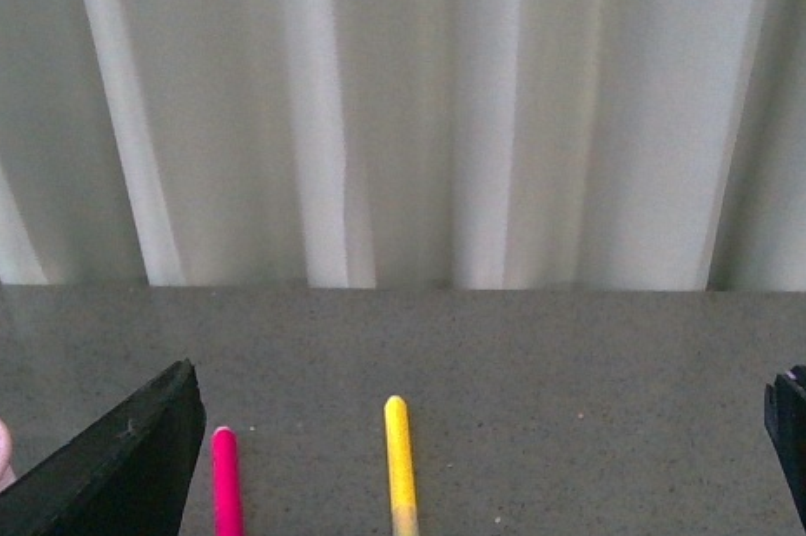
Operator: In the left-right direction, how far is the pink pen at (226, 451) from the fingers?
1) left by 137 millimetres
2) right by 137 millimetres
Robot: 1
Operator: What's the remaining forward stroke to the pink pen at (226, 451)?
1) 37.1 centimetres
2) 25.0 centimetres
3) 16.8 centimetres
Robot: 2
